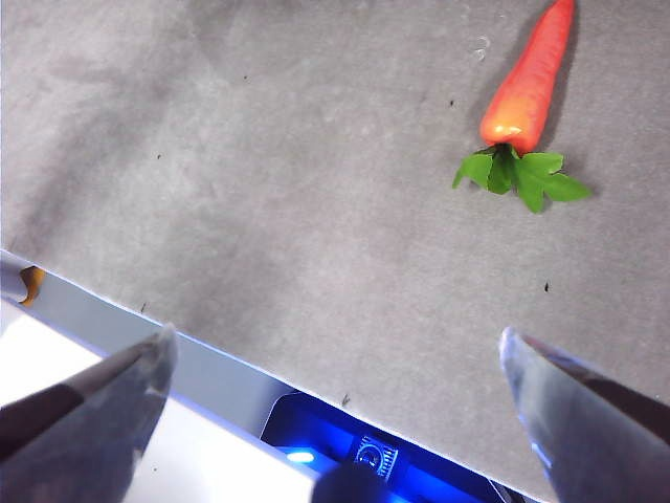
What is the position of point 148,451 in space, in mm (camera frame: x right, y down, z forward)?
(-165, 170, 400)

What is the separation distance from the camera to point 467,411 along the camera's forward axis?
0.317 m

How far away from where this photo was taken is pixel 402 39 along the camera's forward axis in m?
0.418

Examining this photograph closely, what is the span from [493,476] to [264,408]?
3.160ft

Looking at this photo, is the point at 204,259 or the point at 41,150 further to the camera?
the point at 41,150

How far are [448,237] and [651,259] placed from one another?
129mm

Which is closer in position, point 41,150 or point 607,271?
point 607,271

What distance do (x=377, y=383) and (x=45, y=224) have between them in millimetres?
420

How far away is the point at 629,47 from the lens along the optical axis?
1.124 feet

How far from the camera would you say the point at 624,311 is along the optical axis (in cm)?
29.9

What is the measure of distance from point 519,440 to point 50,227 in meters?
0.510

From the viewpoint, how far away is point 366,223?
383mm

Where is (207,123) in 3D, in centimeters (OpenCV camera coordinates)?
(-13.7, -12.8, 47.9)

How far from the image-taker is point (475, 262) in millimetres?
342

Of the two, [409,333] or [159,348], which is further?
[409,333]

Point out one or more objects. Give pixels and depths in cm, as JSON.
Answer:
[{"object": "carrot", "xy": [529, 84], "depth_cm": 33.0}]

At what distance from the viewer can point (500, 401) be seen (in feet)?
1.022

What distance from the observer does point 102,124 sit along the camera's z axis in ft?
1.775
